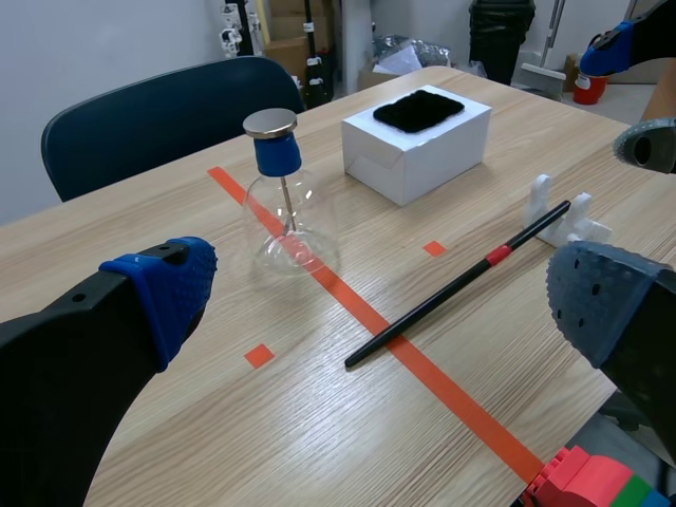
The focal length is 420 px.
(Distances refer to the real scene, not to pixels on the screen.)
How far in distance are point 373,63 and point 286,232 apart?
225.1cm

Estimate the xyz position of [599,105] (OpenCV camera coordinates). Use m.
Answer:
(1.429, -0.866, 2.279)

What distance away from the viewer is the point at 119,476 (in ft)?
0.97

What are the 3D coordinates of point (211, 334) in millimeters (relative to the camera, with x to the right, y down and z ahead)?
(-120, 68, 383)

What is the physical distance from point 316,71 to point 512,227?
183.2 cm

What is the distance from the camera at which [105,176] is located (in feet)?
2.06

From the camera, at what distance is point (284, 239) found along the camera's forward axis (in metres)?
0.40

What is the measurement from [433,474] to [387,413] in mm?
54

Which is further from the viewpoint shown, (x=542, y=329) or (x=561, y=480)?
(x=542, y=329)

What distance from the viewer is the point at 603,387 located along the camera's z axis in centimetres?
32.6

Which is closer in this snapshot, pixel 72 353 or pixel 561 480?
pixel 72 353

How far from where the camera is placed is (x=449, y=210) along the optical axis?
1.632ft

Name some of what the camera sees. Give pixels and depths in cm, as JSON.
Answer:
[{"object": "flask", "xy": [284, 211], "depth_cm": 38.4}]

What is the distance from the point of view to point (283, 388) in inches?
13.37

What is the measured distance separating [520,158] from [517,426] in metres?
0.39

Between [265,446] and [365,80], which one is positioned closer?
[265,446]

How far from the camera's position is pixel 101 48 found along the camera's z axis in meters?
1.39

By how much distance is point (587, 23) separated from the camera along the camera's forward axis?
2.15 meters
